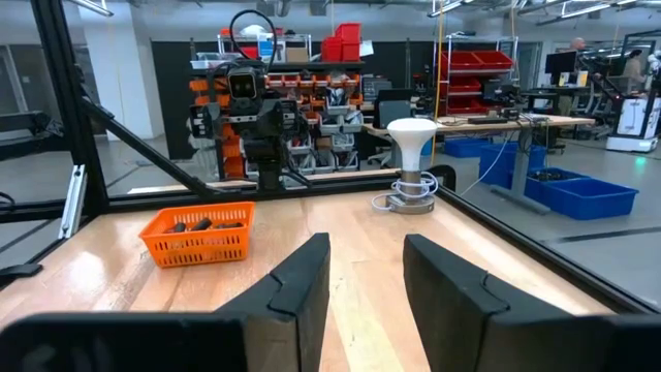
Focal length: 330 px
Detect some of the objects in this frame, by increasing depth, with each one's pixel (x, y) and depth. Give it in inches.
orange plastic basket: [212, 245], 18.7 in
wooden desk: [105, 267], 19.0 in
red plastic bin: [348, 32], 85.2 in
red plastic bin: [350, 52], 87.1 in
red plastic bin: [332, 47], 87.4 in
cardboard box: [300, 55], 89.6 in
blue plastic bin: [586, 198], 98.1 in
wooden desk: [442, 122], 100.3 in
dark object in basket: [541, 176], 118.8 in
blue plastic bin: [537, 154], 121.1 in
blue plastic bin: [466, 148], 154.3 in
red plastic bin: [460, 60], 178.2 in
red plastic bin: [490, 59], 180.1 in
computer monitor: [556, 63], 184.4 in
red plastic bin: [457, 105], 186.0 in

